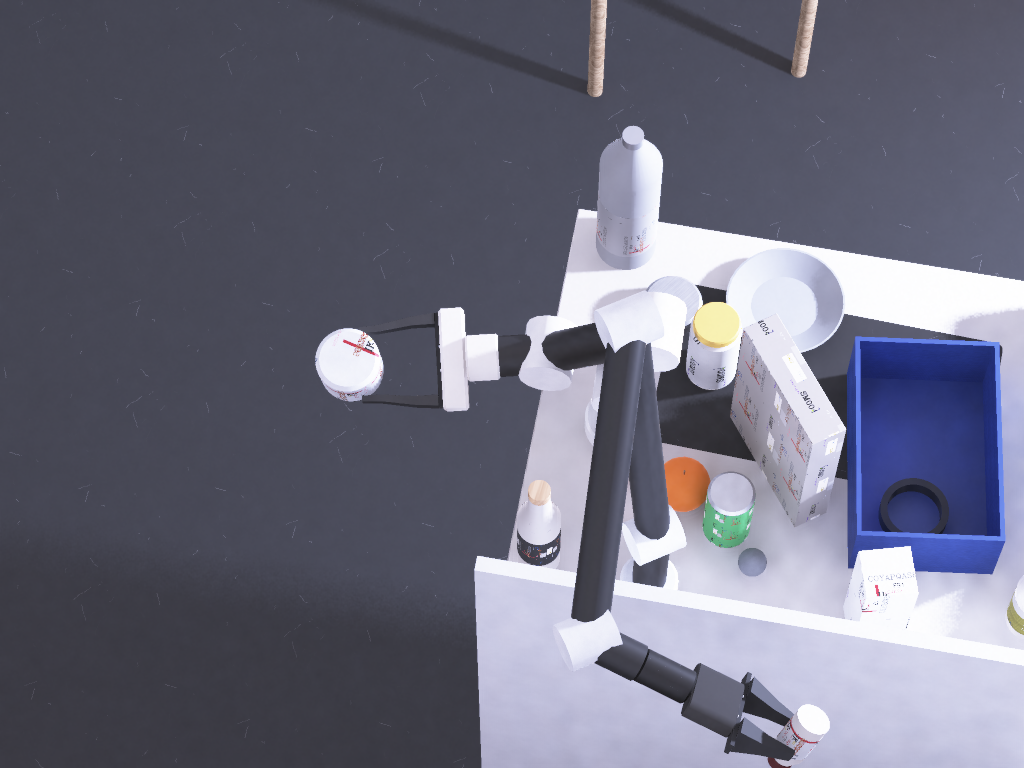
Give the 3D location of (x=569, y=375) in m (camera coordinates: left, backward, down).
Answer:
(-0.080, -4.046, -0.012)

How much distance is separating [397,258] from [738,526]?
1.41 m

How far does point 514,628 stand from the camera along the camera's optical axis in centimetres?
382.2

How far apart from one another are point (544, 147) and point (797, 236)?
1.612 feet

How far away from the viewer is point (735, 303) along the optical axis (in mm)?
4205

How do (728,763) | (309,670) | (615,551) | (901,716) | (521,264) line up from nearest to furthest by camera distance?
1. (615,551)
2. (901,716)
3. (728,763)
4. (309,670)
5. (521,264)

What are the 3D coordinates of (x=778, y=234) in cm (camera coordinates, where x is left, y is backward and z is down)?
(-48.0, -525.6, -26.9)

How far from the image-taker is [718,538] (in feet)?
13.22

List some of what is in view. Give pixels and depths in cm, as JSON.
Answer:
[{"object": "box", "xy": [882, 588], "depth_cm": 381.3}]

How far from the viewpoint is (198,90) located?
5.39 meters

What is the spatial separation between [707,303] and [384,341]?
121.3 centimetres

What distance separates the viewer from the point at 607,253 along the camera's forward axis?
422.4 centimetres

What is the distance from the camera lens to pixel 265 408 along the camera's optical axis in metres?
5.11

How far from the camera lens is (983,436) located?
4128 millimetres

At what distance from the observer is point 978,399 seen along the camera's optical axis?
4153 mm

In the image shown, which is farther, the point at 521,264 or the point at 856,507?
the point at 521,264

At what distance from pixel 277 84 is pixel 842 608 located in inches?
72.90
